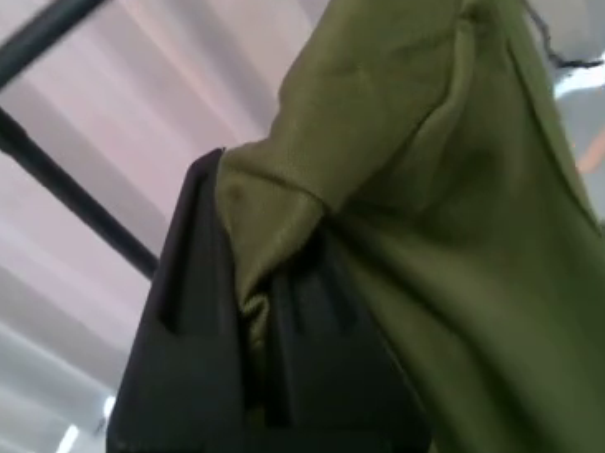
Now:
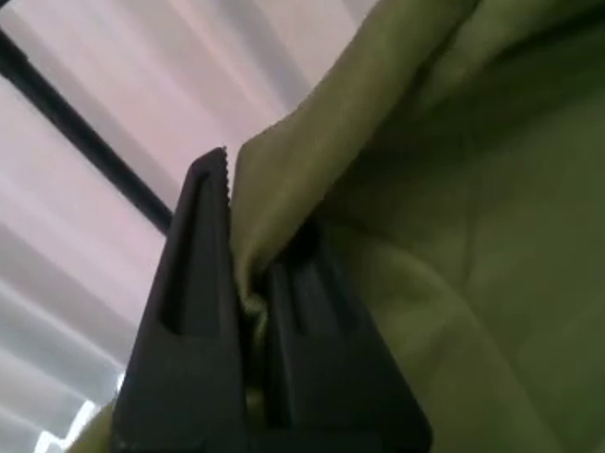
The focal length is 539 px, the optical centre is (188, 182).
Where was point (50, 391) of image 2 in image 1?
[37, 416]
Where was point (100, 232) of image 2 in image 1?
[82, 256]
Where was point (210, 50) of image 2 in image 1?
[187, 77]
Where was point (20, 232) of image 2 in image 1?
[3, 260]
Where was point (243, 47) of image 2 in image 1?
[219, 73]
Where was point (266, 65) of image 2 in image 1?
[242, 89]
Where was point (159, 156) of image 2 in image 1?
[139, 180]
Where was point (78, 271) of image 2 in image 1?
[62, 296]
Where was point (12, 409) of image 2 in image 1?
out of view
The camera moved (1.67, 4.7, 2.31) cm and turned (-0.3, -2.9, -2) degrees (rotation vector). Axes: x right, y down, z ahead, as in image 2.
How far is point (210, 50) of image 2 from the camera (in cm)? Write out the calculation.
Same point in image 1: (187, 77)
Lens distortion: small
Corrected for the turn = (187, 77) rotated by (0.3, 2.9, 2) degrees = (218, 74)
Disparity in y = 74 - 50 = 24 px
Pixels from centre = 74 - 182 = -108 px
Depth = (focal length * move down - pixels from centre * move ahead) / disparity = (539 * 4.7 - (-108) * 2.31) / 24 = (2533.3 - (-249.48)) / 24 = 2782.78 / 24 = 115.9 cm
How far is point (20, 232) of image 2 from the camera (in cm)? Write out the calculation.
Same point in image 1: (3, 260)
Lens distortion: small
Corrected for the turn = (3, 260) rotated by (0.3, 2.9, 2) degrees = (31, 250)
Disparity in y = 250 - 232 = 18 px
Pixels from centre = 250 - 182 = 68 px
Depth = (focal length * move down - pixels from centre * move ahead) / disparity = (539 * 4.7 - 68 * 2.31) / 18 = (2533.3 - 157.08) / 18 = 2376.22 / 18 = 132.0 cm
